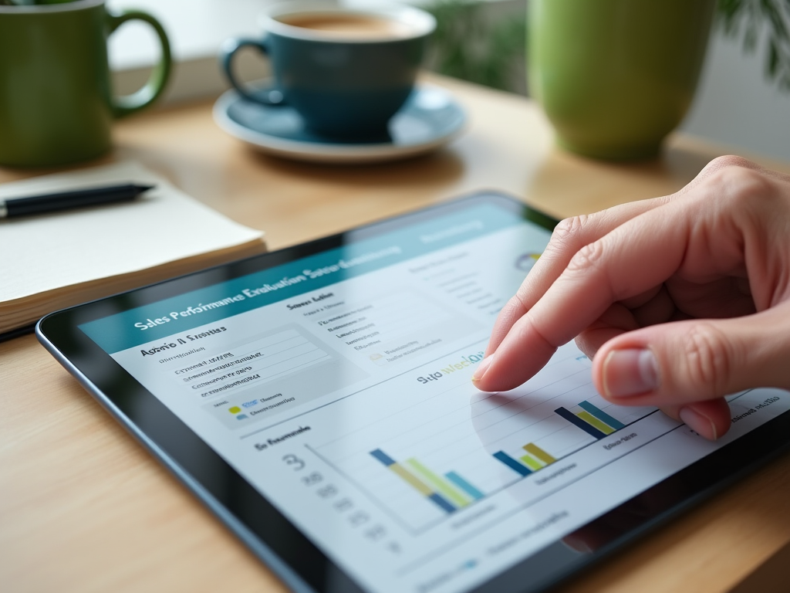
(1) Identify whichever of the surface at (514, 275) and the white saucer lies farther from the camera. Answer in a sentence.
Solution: Comparing the surface at (514, 275) with the white saucer, the object at greater depth is the white saucer.
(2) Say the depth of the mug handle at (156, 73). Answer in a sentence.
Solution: In camera coordinates, the mug handle at (156, 73) has a depth of 73.1 cm.
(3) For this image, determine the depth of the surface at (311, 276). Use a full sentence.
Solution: The camera's distance to the surface at (311, 276) comes out to 54.2 cm.
